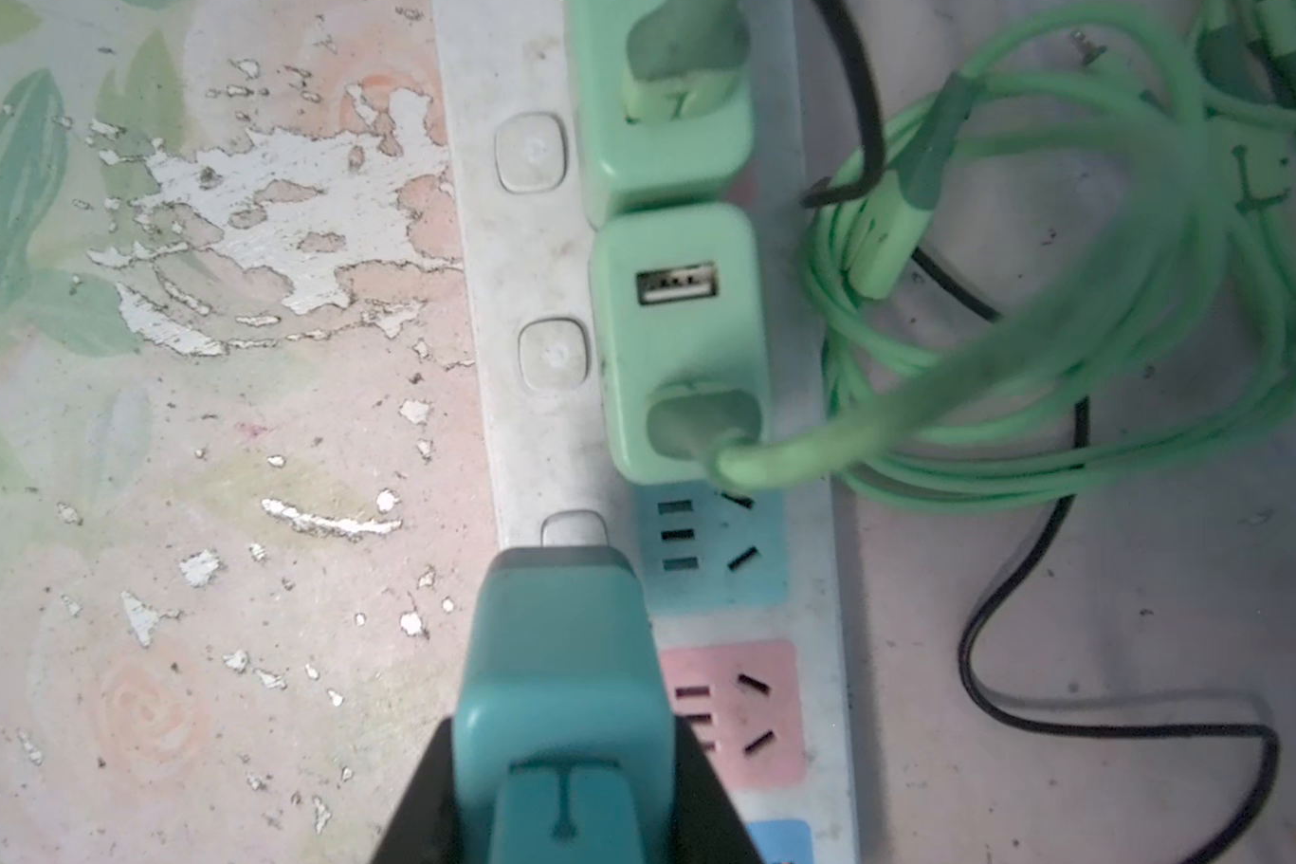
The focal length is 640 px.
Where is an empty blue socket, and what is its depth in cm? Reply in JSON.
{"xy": [708, 548], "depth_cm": 14.6}
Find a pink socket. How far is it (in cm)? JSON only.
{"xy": [732, 714], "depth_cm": 15.0}
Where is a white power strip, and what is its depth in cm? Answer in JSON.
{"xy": [476, 251], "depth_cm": 14.4}
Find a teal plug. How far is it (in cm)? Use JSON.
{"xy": [559, 676], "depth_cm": 7.5}
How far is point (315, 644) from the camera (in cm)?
18.7
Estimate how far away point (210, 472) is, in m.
0.184
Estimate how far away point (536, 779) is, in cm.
7.2
